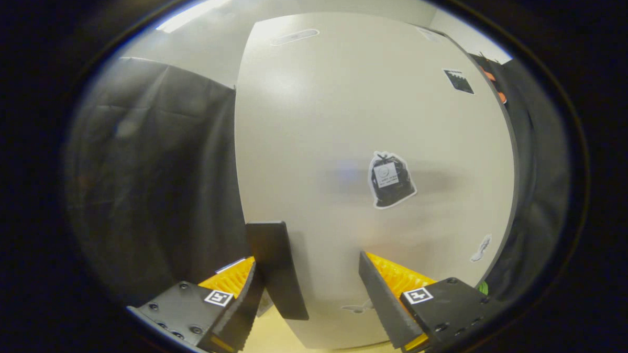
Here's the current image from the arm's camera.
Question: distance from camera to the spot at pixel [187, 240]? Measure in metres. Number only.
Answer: 0.506

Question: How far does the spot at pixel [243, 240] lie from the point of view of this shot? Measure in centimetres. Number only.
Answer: 69.8

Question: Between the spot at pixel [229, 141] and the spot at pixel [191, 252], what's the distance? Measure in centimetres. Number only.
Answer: 58.5

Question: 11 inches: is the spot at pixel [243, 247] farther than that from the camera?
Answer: Yep.

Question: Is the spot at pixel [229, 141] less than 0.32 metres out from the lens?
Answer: Nope.

